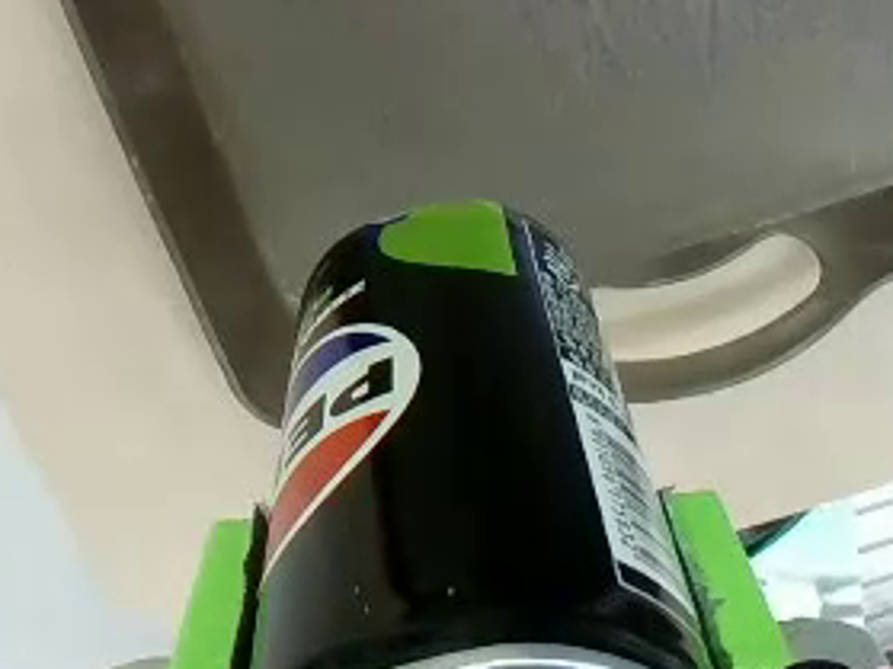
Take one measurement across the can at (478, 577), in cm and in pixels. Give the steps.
Real span ≈ 4.4 cm
Endpoints: (260, 577), (683, 577)
Span in the image = 683 − 260 = 423 px
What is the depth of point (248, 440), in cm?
38.8
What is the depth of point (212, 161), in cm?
34.0
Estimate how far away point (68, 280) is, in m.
0.361
